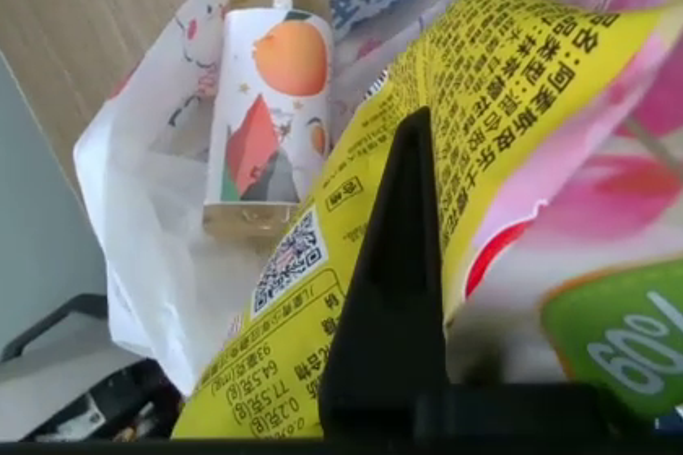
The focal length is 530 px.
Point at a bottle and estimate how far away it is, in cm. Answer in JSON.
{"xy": [270, 143], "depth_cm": 26.8}
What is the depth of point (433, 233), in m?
0.084
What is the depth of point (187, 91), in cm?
27.4
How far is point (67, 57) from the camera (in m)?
0.340
